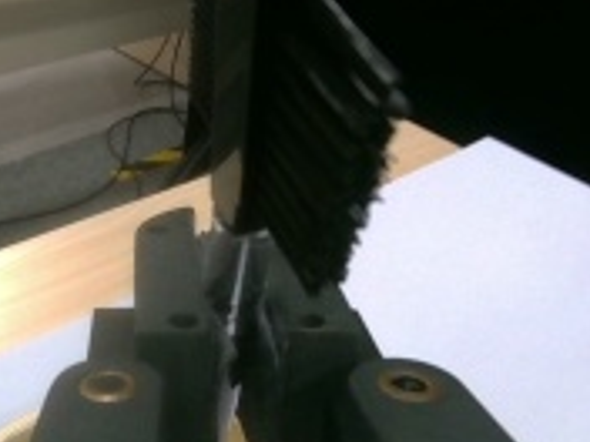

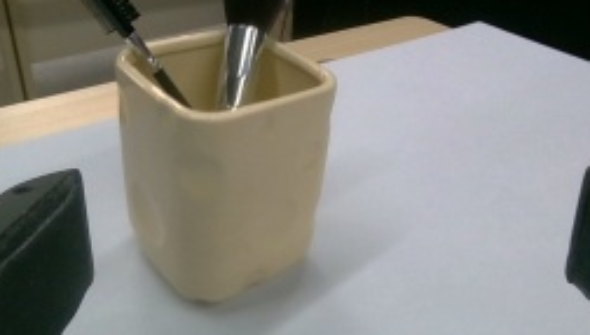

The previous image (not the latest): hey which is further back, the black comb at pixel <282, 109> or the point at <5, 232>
point at <5, 232>

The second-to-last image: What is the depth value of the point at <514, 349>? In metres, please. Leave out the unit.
0.454

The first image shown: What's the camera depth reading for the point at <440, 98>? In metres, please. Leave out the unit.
1.348

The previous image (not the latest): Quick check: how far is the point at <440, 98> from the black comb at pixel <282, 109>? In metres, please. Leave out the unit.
1.315

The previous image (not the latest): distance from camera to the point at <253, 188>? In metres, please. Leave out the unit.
0.080

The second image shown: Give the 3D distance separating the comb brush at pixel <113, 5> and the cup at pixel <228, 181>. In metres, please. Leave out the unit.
0.091

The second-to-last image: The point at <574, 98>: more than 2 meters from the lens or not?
no

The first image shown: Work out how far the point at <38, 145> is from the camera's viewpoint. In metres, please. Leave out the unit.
1.776

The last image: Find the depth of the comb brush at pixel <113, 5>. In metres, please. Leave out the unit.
0.213

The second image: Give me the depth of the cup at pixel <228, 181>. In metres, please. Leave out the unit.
0.204

